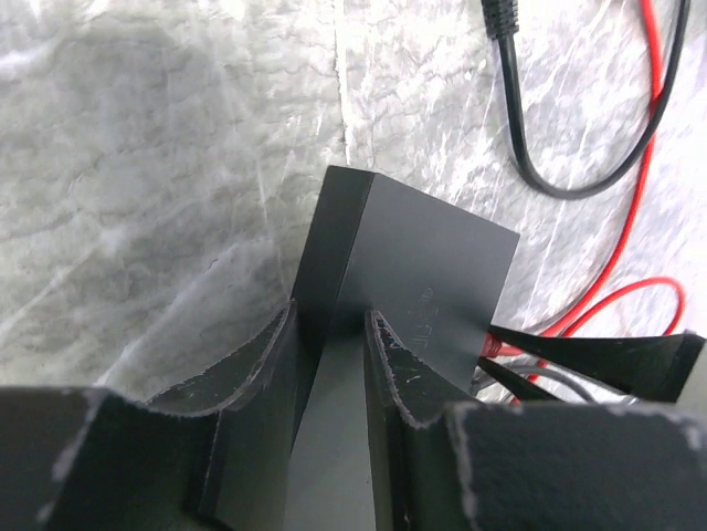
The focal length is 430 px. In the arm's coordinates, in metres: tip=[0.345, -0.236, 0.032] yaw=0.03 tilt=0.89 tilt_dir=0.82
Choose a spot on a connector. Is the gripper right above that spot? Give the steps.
Connector: pixel (497, 19)
Spot straight below the gripper: (334, 319)
Gap right in the picture ≈ 0.094 m
Gap up in the picture ≈ 0.109 m
Picture right, in the arm's axes = (cos(yaw), sin(yaw)) = (cos(0.03), sin(0.03)) = (1.000, 0.030)
Picture up, in the arm's axes = (-sin(yaw), cos(yaw)) = (-0.030, 1.000)
Move = gap right × picture right + gap up × picture up = 0.094 × (1.000, 0.030) + 0.109 × (-0.030, 1.000) = (0.091, 0.112) m
New position = tip + move = (0.345, -0.236) + (0.091, 0.112) = (0.436, -0.124) m
Length of the move = √(0.091² + 0.112²) = 0.144 m
Lined up (within 0.02 m)? 0.144 ≥ 0.02, so no
